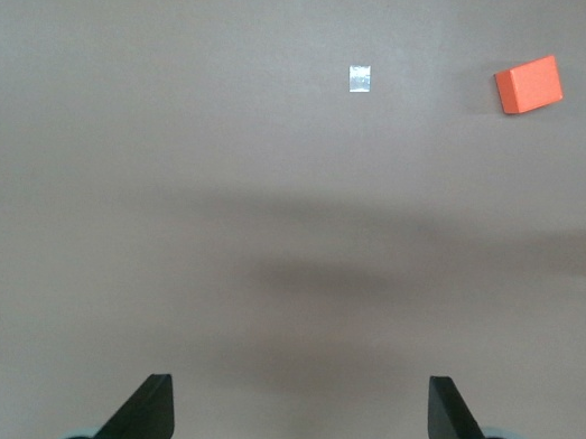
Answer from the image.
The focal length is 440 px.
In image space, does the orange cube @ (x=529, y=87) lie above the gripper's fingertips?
yes
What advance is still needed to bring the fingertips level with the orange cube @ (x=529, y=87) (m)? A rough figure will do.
0.33 m
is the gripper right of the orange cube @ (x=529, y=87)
no
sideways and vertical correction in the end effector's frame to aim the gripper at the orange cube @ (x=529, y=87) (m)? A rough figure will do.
right 0.23 m, up 0.18 m
